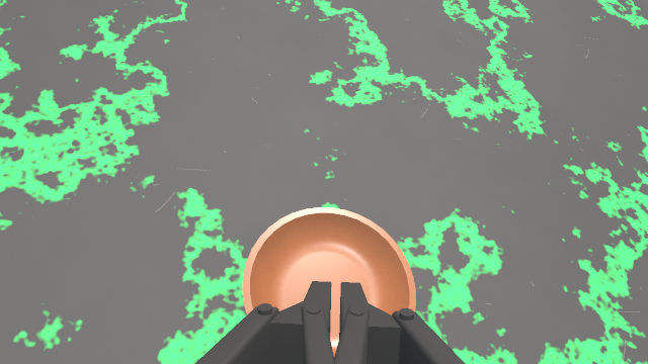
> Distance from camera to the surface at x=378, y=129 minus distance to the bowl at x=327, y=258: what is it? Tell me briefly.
By about 2.1 inches.
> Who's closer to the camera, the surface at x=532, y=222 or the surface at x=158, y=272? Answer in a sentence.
The surface at x=158, y=272 is nearer the lens.
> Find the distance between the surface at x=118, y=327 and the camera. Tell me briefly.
Maybe 7.0 inches.
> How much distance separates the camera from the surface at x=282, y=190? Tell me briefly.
Somewhere near 8.9 inches.
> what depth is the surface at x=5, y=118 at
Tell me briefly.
8.7 inches.
